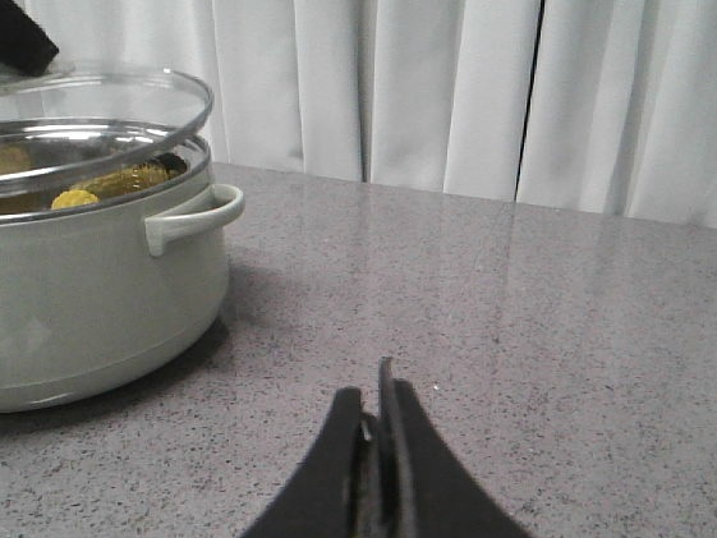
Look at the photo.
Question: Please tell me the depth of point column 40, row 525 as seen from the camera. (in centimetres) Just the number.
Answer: 32.1

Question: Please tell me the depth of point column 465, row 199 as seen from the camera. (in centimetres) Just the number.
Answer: 77.4

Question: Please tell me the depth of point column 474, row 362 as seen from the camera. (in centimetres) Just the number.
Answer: 45.6

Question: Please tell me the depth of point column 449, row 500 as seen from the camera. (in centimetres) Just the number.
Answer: 7.7

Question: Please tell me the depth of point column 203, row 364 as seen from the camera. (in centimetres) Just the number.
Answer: 44.8

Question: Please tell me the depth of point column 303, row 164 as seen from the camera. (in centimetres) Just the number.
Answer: 85.4

